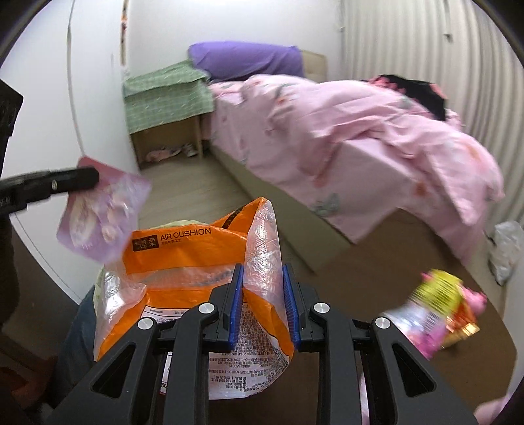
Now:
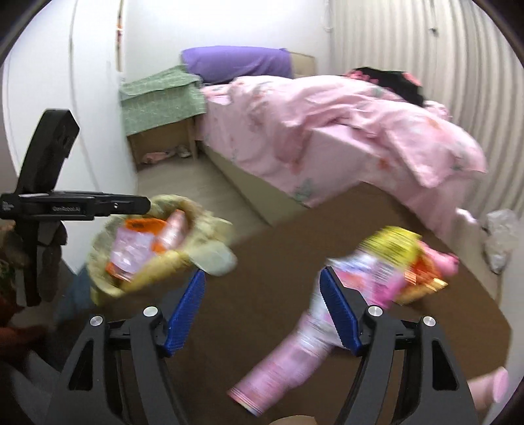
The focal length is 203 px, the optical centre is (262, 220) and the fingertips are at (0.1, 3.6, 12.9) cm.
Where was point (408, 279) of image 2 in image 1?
[448, 327]
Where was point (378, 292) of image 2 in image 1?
[425, 342]
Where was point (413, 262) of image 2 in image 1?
[455, 310]
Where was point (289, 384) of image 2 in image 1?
out of view
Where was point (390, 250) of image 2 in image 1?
[437, 299]
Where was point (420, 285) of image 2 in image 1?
[457, 331]
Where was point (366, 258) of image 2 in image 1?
[416, 309]
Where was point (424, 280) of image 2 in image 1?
[461, 326]
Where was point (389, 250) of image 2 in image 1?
[436, 299]
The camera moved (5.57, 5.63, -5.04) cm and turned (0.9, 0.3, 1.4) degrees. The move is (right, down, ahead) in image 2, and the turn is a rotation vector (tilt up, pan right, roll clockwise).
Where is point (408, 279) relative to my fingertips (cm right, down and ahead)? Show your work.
Same point in image 1: (448, 327)
Lens distortion: too large to triangulate
Depth by eye: about 18.8 cm
Right of the camera: about 17.5 cm
Down from the camera: about 7.1 cm
Offset = (right, down, depth) - fingertips = (17.5, 7.1, 18.8) - (0.1, 3.6, 12.9) = (17.4, 3.5, 5.9) cm
Between the fingers? no
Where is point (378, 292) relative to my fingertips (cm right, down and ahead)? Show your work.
Same point in image 1: (425, 342)
Lens distortion: too large to triangulate
Depth by eye: about 18.7 cm
Right of the camera: about 12.8 cm
Down from the camera: about 8.0 cm
Offset = (right, down, depth) - fingertips = (12.8, 8.0, 18.7) - (0.1, 3.6, 12.9) = (12.7, 4.4, 5.8) cm
Between the fingers? no
